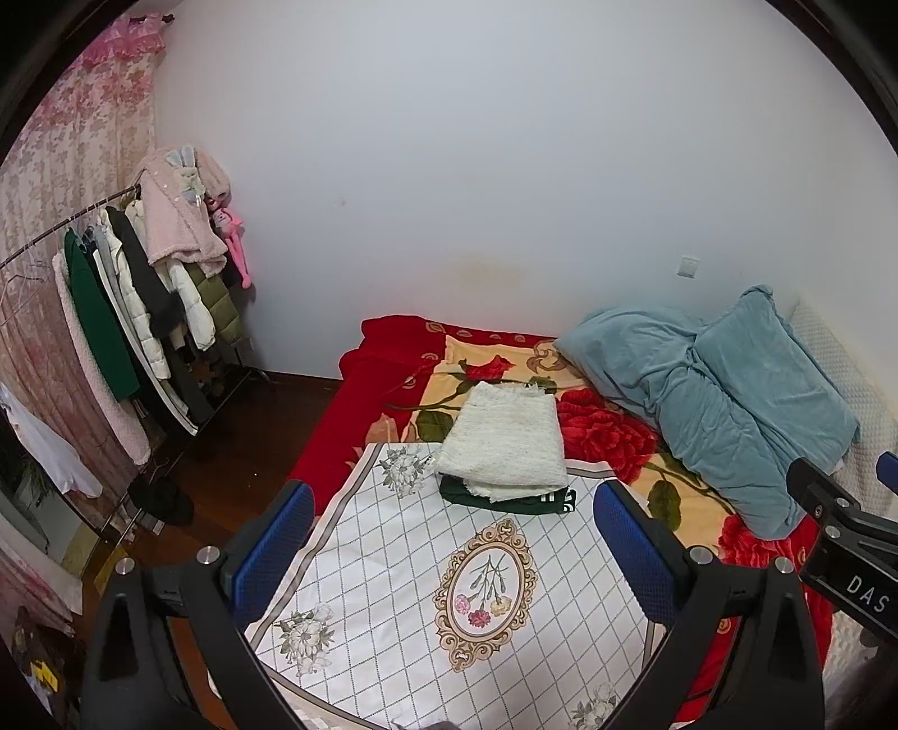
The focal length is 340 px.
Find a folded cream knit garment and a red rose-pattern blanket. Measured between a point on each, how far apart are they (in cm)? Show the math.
Folded cream knit garment: pixel (508, 438), depth: about 79.4 cm
Red rose-pattern blanket: pixel (606, 433), depth: about 104.1 cm
Offset in the image plane: about 38.1 cm
Depth offset = 104.1 - 79.4 = 24.7 cm
Total distance = sqrt(offset in the image plane^2 + depth offset^2) = sqrt(38.1^2 + 24.7^2) = 45.4 cm
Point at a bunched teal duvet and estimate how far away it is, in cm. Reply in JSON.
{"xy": [724, 393], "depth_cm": 84.8}
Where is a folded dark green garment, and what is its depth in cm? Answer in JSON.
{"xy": [516, 506], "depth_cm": 83.0}
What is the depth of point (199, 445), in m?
1.495
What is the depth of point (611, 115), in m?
0.815
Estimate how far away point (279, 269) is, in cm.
145.4
